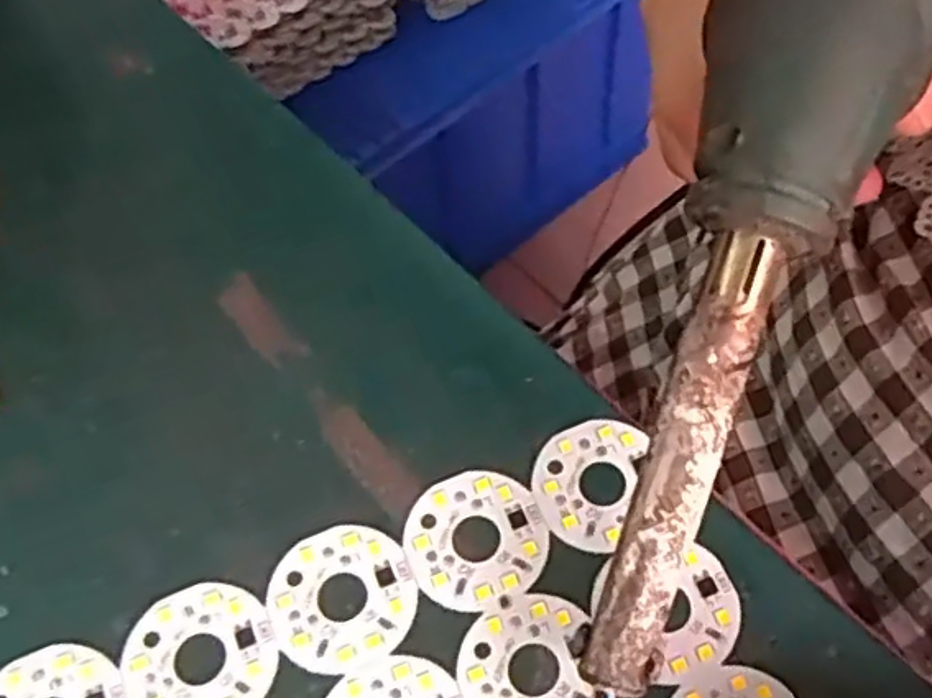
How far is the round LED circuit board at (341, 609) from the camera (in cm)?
19.8
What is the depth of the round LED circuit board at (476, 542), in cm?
20.4
